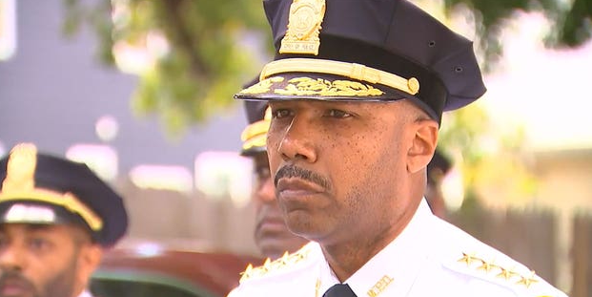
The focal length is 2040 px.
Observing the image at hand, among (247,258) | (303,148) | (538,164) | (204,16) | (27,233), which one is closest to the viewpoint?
(303,148)

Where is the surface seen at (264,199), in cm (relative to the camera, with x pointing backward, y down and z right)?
(-863, 21, -13)

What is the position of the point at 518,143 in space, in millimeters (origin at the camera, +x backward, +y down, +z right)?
(-24966, -58, 2714)

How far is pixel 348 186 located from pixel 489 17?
26.5 feet

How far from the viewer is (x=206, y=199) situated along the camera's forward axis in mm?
28408

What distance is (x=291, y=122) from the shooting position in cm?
489

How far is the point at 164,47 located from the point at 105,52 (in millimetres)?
4702

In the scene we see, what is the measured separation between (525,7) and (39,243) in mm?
5684

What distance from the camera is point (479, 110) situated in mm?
23575

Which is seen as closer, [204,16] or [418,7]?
[418,7]

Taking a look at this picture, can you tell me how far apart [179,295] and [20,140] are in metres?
31.8

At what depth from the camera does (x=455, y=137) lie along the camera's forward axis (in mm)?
23123

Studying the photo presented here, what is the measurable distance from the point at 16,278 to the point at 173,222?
20517 mm

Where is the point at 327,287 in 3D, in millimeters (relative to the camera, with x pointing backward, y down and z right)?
(-5188, 353, 80)

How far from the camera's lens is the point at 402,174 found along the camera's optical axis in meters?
4.96

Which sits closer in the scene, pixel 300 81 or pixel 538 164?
pixel 300 81

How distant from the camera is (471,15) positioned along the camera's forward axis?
13.1 metres

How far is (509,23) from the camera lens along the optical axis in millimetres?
13256

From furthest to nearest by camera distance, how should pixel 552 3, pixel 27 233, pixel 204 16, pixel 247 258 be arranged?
pixel 204 16, pixel 552 3, pixel 247 258, pixel 27 233

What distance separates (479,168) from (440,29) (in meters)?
18.6

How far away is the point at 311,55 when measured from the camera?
502 cm

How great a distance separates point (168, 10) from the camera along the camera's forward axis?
25688 millimetres
